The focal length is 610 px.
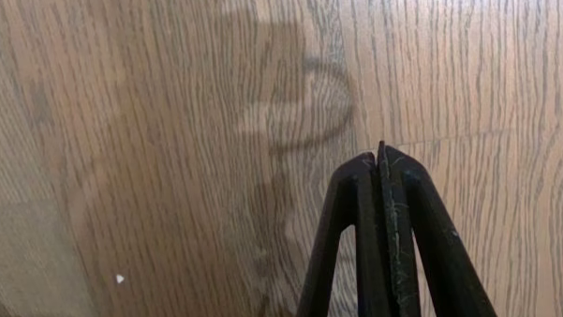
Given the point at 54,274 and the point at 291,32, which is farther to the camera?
the point at 54,274

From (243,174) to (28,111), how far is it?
17.2cm

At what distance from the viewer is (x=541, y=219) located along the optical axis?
0.490 metres

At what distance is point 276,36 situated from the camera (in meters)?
0.453

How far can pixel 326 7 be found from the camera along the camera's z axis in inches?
17.46

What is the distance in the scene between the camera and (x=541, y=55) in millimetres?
445

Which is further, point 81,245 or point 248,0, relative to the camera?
point 81,245

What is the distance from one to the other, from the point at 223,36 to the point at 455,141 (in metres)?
0.196

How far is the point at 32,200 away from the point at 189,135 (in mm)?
146

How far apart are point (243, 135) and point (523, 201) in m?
0.236

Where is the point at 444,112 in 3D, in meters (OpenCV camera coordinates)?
(0.125, -0.037, 0.463)

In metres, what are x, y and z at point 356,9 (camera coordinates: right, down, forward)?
(0.054, -0.109, 0.442)

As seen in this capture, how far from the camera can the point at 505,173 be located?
0.478 metres

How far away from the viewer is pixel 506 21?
43.8 cm

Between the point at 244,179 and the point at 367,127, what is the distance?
0.107 meters

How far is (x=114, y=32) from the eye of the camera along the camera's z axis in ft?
1.509

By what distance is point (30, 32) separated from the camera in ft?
1.524

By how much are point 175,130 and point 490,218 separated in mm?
267

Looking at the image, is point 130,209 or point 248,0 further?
point 130,209

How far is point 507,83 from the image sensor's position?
0.453 metres

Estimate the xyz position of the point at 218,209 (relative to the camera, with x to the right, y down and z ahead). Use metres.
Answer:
(-0.053, 0.041, 0.503)
